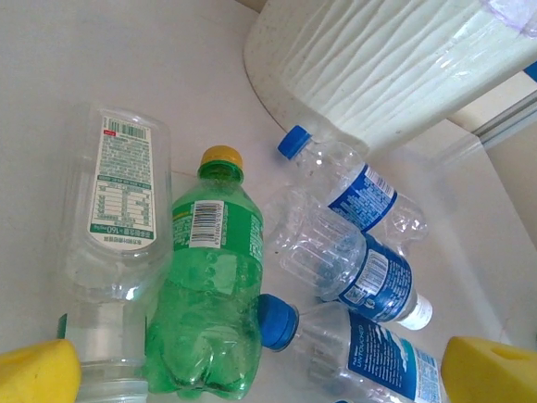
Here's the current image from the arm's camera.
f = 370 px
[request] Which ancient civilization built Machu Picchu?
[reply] The Inca civilization built Machu Picchu.
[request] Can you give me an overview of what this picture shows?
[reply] Several plastic bottles lie close together, including a green one with a yellow cap and some clear ones with blue labels. A ridged white container stands behind them. Two yellow gripper tips show at the bottom corners.
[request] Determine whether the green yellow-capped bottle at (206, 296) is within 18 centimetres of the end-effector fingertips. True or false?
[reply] True.
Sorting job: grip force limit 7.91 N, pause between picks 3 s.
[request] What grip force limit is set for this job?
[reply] 7.91 N
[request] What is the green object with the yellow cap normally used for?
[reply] Holding a drink
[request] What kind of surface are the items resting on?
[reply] A plain, pale flat surface
